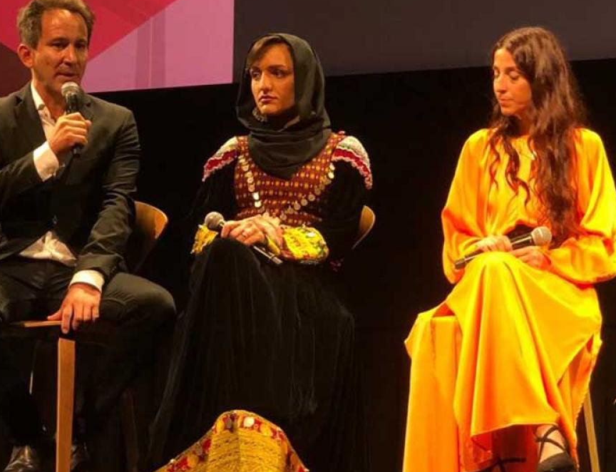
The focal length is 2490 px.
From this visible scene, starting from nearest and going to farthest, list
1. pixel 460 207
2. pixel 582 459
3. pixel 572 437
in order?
pixel 572 437 < pixel 460 207 < pixel 582 459

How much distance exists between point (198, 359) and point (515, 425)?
33.5 inches

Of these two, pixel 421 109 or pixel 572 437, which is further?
pixel 421 109

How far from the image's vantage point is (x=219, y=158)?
7.06m

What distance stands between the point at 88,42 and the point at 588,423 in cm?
175

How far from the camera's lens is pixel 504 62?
22.0 ft

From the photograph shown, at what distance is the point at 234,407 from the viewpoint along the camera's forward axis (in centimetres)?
621

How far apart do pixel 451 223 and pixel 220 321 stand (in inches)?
36.3

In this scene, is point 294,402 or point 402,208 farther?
point 402,208

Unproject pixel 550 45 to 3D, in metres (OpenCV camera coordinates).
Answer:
(0.66, -0.52, 6.74)

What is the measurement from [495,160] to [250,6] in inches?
90.3

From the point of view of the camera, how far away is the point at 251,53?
22.9 ft

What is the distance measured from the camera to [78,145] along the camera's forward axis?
6213mm

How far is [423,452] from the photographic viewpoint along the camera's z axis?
20.4 ft

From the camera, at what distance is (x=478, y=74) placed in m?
8.33

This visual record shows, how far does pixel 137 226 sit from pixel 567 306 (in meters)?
1.43

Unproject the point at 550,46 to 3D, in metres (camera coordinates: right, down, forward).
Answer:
(0.66, -0.51, 6.73)

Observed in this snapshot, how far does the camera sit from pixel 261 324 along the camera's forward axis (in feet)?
20.7

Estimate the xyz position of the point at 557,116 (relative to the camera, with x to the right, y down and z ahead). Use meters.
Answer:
(0.67, -0.32, 6.71)

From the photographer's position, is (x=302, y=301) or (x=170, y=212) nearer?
(x=302, y=301)

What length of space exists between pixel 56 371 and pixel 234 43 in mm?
1353

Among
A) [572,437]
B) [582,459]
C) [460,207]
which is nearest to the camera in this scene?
[572,437]

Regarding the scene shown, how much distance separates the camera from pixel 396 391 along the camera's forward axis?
349 inches
